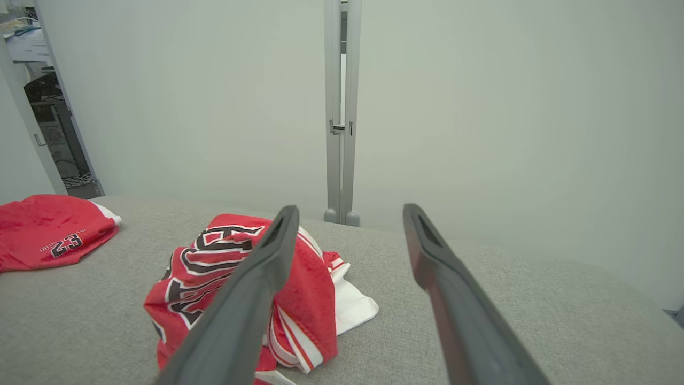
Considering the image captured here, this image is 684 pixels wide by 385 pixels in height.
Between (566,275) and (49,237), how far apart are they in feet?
2.611

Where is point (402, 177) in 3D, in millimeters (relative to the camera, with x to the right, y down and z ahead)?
(158, -36, 689)

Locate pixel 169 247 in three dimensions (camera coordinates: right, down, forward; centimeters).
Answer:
(-25.8, 8.3, 38.9)

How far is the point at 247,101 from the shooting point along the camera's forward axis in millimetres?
717

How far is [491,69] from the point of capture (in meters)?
0.546

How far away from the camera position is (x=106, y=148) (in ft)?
3.046

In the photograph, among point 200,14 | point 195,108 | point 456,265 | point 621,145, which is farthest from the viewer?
point 195,108

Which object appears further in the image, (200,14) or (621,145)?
(200,14)

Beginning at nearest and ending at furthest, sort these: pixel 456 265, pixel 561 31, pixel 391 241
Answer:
pixel 456 265
pixel 391 241
pixel 561 31

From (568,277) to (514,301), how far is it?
125 millimetres

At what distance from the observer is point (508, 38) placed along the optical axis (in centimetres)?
51.7

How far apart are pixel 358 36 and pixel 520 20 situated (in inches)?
12.73

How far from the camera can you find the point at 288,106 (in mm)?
693

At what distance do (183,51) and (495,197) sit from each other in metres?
0.906

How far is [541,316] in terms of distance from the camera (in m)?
0.298

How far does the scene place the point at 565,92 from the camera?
52.7 centimetres

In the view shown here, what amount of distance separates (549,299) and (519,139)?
0.388 meters

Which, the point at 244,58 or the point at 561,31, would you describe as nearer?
the point at 561,31

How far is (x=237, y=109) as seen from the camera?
0.734 m

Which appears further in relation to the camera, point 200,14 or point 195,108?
point 195,108

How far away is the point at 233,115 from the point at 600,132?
88.3cm

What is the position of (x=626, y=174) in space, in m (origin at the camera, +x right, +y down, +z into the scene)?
(0.622, -0.037, 0.554)

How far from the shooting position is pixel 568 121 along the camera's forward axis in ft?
1.789
